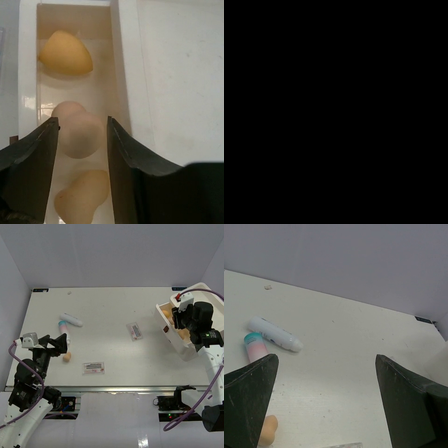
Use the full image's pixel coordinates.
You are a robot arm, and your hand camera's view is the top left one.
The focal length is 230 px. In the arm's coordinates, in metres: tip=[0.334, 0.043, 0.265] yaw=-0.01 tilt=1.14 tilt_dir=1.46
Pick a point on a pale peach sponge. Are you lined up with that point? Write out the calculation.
Pale peach sponge: pixel (80, 200)
Going straight down, the gripper lands at: (56, 140)
Error right in the image: about 0.010 m
Error up in the image: about -0.060 m
Image right, in the arm's axes = (cos(yaw), sin(yaw)) = (cos(-0.01), sin(-0.01)) = (1.000, -0.010)
Image up, in the arm's axes = (-sin(yaw), cos(yaw)) = (0.010, 1.000)
Move = error right * image right + error up * image up = 0.010 * (1.000, -0.010) + (-0.060) * (0.010, 1.000) = (0.009, -0.060) m
Goal = tip + move = (0.334, 0.043) + (0.009, -0.060) = (0.343, -0.017) m
Length of the move = sqrt(0.009^2 + (-0.060)^2) = 0.061 m
Lined up (within 0.02 m)? 0.061 >= 0.02, so no
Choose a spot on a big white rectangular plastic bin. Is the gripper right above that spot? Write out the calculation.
Big white rectangular plastic bin: pixel (195, 71)
Going straight down, the gripper lands at: (56, 140)
Error right in the image: about 0.097 m
Error up in the image: about 0.046 m
Image right, in the arm's axes = (cos(yaw), sin(yaw)) = (cos(-0.01), sin(-0.01)) = (1.000, -0.010)
Image up, in the arm's axes = (-sin(yaw), cos(yaw)) = (0.010, 1.000)
Move = error right * image right + error up * image up = 0.097 * (1.000, -0.010) + 0.046 * (0.010, 1.000) = (0.097, 0.045) m
Goal = tip + move = (0.334, 0.043) + (0.097, 0.045) = (0.431, 0.088) m
Length of the move = sqrt(0.097^2 + 0.045^2) = 0.107 m
Lined up (within 0.02 m)? 0.107 >= 0.02, so no
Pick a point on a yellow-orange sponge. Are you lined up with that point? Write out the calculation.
Yellow-orange sponge: pixel (65, 53)
Going straight down, the gripper lands at: (56, 140)
Error right in the image: about -0.008 m, after correcting for the viewing angle (in raw pixels, the point is right of the landing spot)
Error up in the image: about 0.068 m
Image right, in the arm's axes = (cos(yaw), sin(yaw)) = (cos(-0.01), sin(-0.01)) = (1.000, -0.010)
Image up, in the arm's axes = (-sin(yaw), cos(yaw)) = (0.010, 1.000)
Move = error right * image right + error up * image up = -0.008 * (1.000, -0.010) + 0.068 * (0.010, 1.000) = (-0.007, 0.068) m
Goal = tip + move = (0.334, 0.043) + (-0.007, 0.068) = (0.327, 0.111) m
Length of the move = sqrt((-0.007)^2 + 0.068^2) = 0.068 m
Lined up (within 0.02 m)? 0.068 >= 0.02, so no
